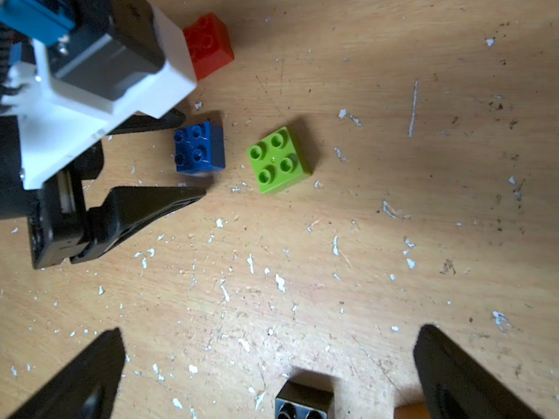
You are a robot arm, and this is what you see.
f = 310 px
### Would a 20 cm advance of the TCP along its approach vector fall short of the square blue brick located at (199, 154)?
No

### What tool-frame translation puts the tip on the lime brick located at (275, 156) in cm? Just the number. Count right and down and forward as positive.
+0.9, -0.7, +11.8

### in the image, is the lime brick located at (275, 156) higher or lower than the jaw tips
Higher

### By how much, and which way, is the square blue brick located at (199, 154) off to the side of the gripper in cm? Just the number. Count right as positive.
-4.5

